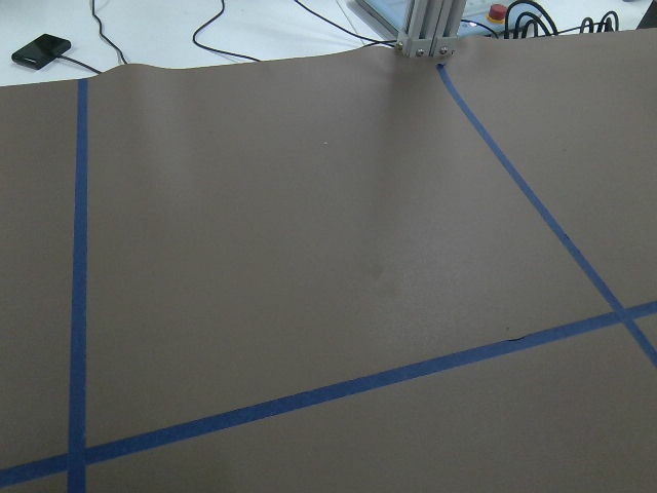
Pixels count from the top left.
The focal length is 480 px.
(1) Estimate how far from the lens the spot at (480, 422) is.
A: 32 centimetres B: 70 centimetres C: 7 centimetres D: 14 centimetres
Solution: A
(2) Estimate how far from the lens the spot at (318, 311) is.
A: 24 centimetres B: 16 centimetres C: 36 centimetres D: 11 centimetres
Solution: C
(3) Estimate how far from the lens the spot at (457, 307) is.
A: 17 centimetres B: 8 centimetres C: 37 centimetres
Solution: C
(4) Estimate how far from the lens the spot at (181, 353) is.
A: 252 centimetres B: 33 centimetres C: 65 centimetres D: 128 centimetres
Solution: B
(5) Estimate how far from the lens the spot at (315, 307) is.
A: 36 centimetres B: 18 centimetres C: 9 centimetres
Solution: A
